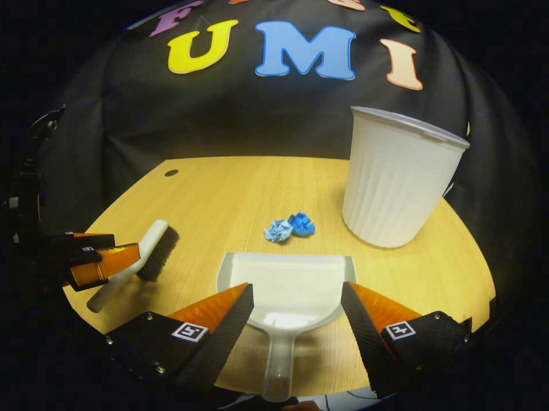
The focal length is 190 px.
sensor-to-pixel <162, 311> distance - 194 mm
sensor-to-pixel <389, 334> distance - 53 mm
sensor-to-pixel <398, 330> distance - 54 mm
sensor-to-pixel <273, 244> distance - 315 mm
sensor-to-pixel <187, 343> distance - 52 mm
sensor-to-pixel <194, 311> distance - 91 mm
